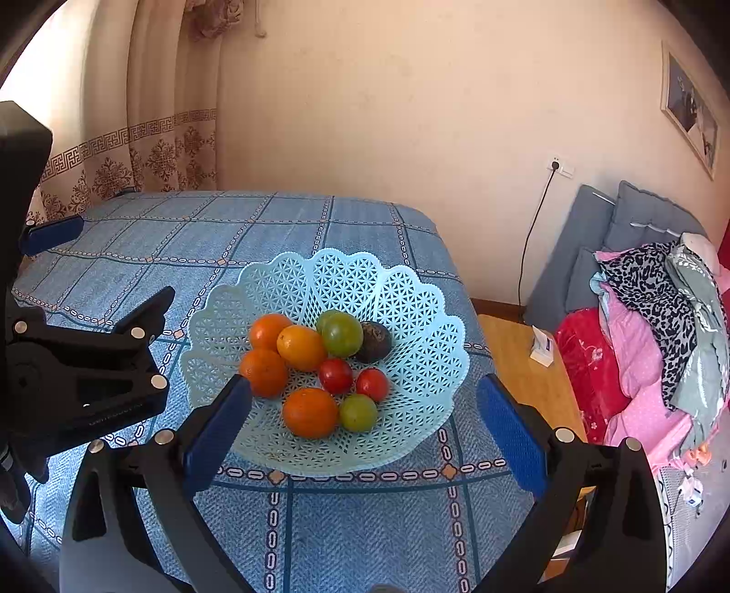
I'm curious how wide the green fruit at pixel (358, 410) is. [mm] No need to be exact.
Something like 26 millimeters.
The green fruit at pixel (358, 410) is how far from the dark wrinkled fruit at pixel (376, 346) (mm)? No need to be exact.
That's roughly 66 millimeters.
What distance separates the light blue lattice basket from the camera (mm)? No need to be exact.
That's 218 millimeters.
